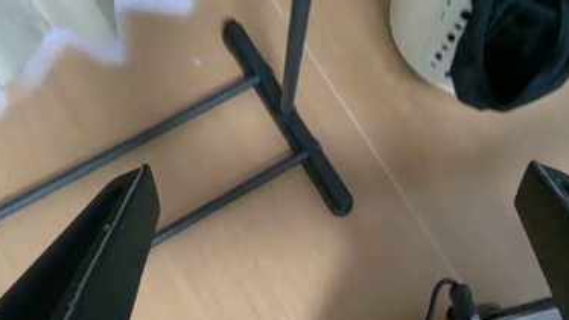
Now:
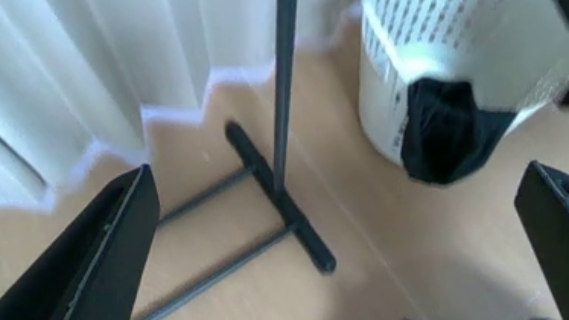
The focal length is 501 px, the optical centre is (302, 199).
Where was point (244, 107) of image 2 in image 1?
[245, 0]
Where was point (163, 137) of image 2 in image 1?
[141, 31]
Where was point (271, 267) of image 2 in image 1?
[273, 204]
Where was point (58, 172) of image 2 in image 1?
[7, 67]
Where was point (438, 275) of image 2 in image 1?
[475, 223]
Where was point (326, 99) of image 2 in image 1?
[349, 0]
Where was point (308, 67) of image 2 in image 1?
out of view
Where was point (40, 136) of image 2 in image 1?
out of view
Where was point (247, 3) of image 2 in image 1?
out of view
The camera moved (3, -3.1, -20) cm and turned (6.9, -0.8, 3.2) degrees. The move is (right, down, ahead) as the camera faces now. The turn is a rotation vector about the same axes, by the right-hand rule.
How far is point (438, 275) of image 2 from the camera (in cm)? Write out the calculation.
Match in image 1: (475, 223)
Lens distortion: small
Corrected for the turn = (475, 223) rotated by (-6.9, 0.8, -3.2) degrees = (488, 274)
Disparity in x = 488 - 438 = 50 px
Pixels from centre = 488 - 302 = 186 px
Depth = (focal length * move right - pixels from centre * move ahead) / disparity = (501 * 3 - 186 * (-20)) / 50 = (1503 - (-3720)) / 50 = 5223 / 50 = 104.5 cm
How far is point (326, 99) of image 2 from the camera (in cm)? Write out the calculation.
Match in image 1: (349, 0)
Lens distortion: small
Corrected for the turn = (349, 0) rotated by (-6.9, 0.8, -3.2) degrees = (345, 64)
Disparity in y = 64 - 99 = -35 px
Pixels from centre = 64 - 199 = -135 px
Depth = (focal length * move down - pixels from centre * move ahead) / disparity = (501 * (-3.1) - (-135) * (-20)) / (-35) = (-1553.1 - 2700) / (-35) = -4253.1 / (-35) = 121.5 cm
